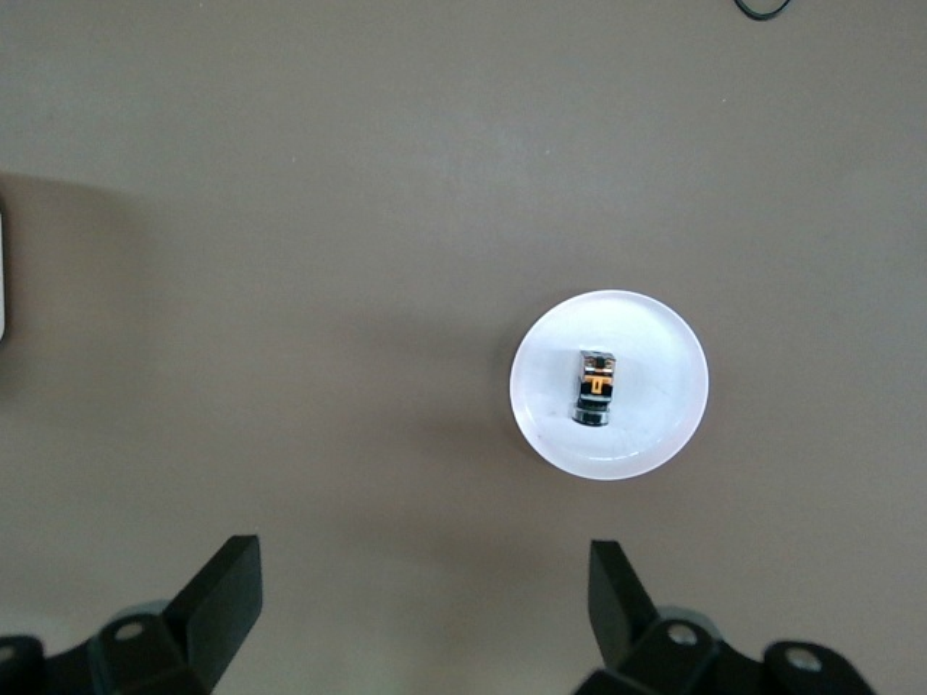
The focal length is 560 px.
Q: Let's figure out how wide the white plate @ (661, 369) is.
A: 18.5cm
Q: From where this photo was taken, how far away is the white plate @ (661, 369)?
A: 53.7cm
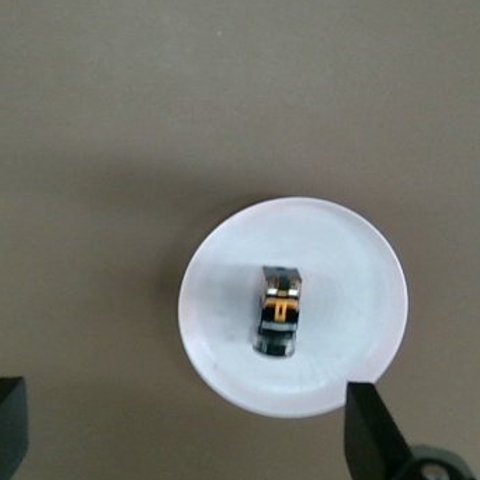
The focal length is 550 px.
Q: From where this photo was taken, how far away is the white plate?
A: 45.5cm
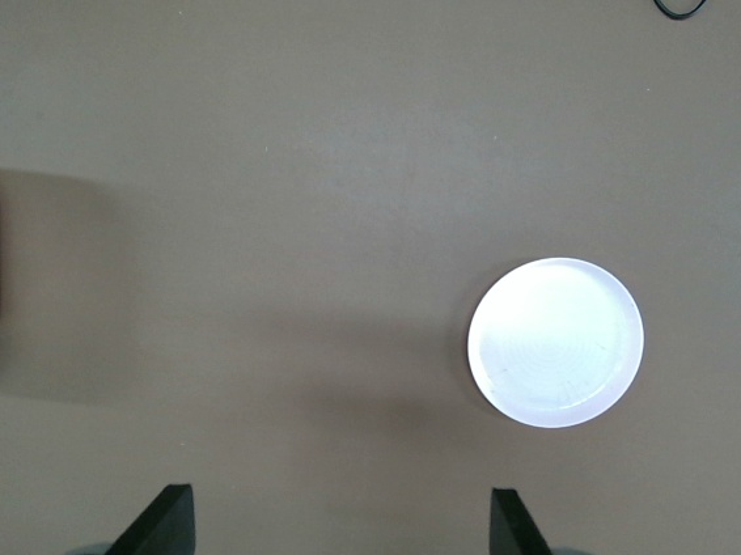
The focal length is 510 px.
Q: From where this photo was taken, how far away is the white plate @ (555, 339)?
A: 55.1cm
